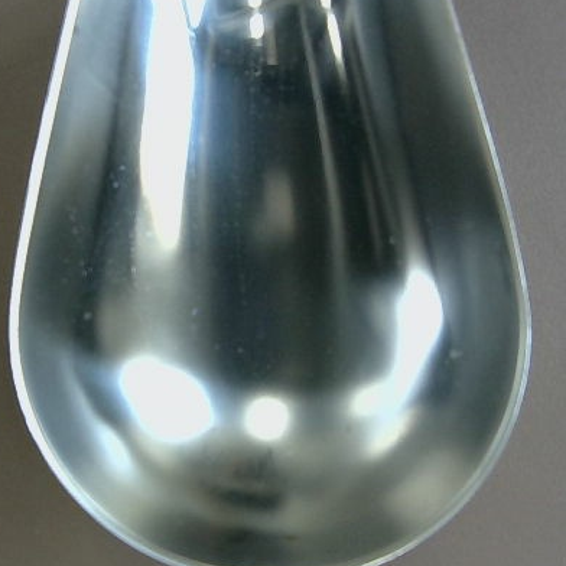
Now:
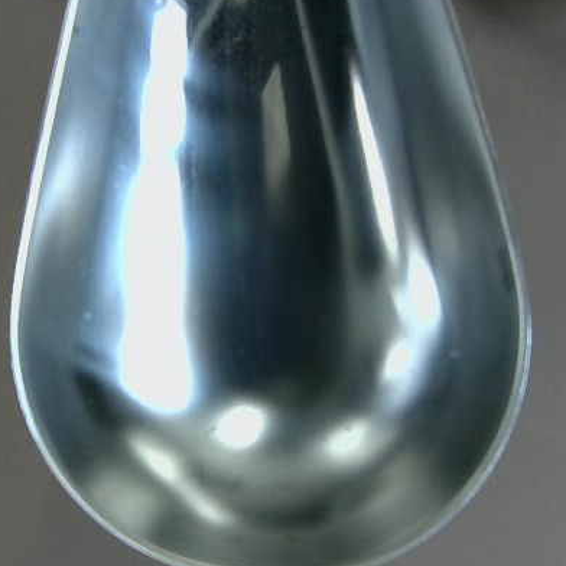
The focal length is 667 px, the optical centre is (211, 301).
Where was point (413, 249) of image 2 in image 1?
moved
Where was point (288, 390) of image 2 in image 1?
moved
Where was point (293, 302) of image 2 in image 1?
moved
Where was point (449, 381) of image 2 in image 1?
moved
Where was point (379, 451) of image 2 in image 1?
moved
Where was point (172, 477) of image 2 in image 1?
moved
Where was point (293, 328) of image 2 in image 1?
moved
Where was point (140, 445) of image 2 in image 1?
moved
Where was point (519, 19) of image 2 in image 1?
out of view
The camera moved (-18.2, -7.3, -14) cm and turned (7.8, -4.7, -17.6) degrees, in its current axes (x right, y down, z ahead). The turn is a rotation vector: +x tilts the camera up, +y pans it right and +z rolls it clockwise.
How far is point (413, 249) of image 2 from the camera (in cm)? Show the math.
Same point in image 1: it moved, so can't triangulate
Estimated depth ≈ 15.9 cm
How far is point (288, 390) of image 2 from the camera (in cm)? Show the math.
Same point in image 1: it moved, so can't triangulate
Estimated depth ≈ 15.2 cm
